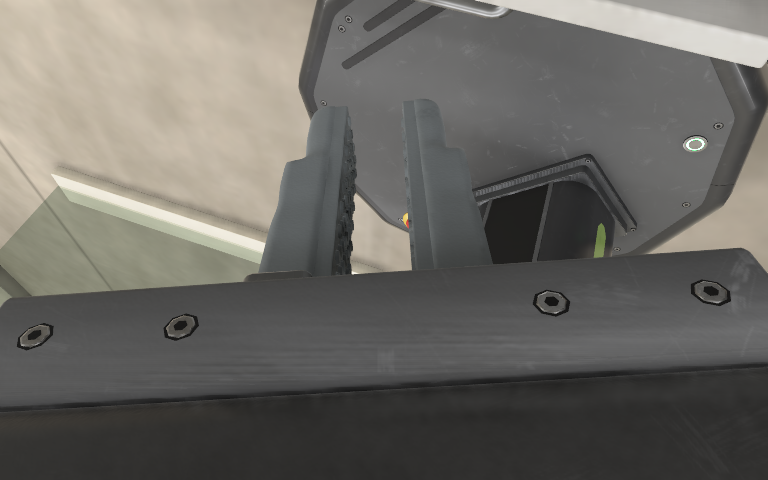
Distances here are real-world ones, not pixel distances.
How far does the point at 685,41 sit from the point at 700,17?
0.46 inches

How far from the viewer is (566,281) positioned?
2.94 inches

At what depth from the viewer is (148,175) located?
148.0cm

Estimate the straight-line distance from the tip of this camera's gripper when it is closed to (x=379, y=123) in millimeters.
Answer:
519

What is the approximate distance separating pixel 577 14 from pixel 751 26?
0.079 m

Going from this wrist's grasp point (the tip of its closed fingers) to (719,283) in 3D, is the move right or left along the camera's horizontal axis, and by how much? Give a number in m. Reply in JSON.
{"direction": "right", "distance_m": 0.047}

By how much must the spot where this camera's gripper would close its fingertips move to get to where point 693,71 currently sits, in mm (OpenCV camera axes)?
(281, -120, 326)

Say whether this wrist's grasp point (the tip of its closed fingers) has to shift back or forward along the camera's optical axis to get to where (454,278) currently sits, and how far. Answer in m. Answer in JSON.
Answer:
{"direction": "back", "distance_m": 0.084}

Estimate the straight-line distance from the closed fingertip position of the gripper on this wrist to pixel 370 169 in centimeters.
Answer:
58.4

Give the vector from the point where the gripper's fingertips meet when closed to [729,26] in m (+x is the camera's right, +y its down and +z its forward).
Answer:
(0.164, -0.069, 0.093)

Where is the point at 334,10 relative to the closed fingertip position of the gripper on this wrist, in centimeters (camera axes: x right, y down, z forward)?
(-5.0, -20.8, 40.1)

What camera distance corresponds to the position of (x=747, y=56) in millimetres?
259

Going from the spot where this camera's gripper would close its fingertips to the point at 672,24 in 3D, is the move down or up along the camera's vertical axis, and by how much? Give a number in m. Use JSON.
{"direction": "up", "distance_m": 0.072}

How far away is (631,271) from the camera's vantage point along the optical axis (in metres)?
0.075

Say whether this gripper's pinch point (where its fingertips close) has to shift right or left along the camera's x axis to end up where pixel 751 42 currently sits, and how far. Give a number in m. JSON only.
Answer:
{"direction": "right", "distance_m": 0.175}

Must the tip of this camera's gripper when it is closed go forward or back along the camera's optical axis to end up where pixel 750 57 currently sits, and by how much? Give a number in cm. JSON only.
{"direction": "forward", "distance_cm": 9.8}

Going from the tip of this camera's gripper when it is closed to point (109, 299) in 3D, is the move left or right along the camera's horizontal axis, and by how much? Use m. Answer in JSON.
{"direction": "left", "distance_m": 0.039}

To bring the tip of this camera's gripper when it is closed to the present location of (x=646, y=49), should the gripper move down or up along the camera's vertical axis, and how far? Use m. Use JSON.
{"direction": "up", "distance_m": 0.140}

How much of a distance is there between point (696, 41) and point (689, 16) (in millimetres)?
13

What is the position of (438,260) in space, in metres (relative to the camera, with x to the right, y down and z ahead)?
(0.010, 0.004, 0.098)
